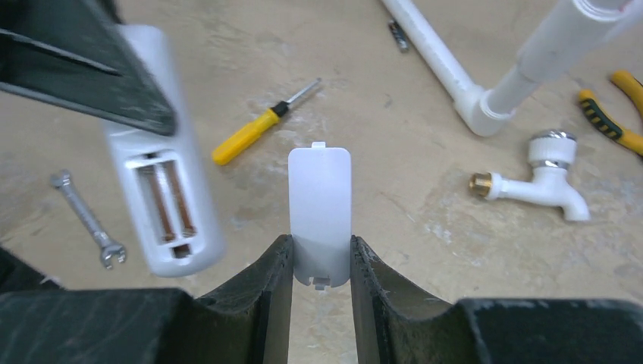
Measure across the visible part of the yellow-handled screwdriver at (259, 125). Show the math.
True span ≈ 14.6 cm
Endpoints: (214, 162), (318, 79)
Span in pixels = √((318 - 214)² + (162 - 79)²) = 133 px
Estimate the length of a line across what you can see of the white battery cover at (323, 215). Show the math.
True span ≈ 2.6 cm
Endpoints: (290, 216), (351, 215)
Span in pixels = √((351 - 290)² + (216 - 215)²) = 61 px
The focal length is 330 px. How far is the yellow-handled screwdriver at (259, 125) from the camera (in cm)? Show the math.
Distance = focal length · true span / span in pixels = 330 · 14.6 / 133 = 36.2 cm
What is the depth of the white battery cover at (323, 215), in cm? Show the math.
Distance = focal length · true span / span in pixels = 330 · 2.6 / 61 = 14.1 cm
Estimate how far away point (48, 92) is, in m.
0.147
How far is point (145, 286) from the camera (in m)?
0.326
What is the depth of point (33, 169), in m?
0.367
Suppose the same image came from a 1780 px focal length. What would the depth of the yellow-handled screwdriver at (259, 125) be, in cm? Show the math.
Distance = focal length · true span / span in pixels = 1780 · 14.6 / 133 = 195.4 cm
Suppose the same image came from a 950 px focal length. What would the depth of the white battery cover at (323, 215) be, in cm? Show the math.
Distance = focal length · true span / span in pixels = 950 · 2.6 / 61 = 40.5 cm
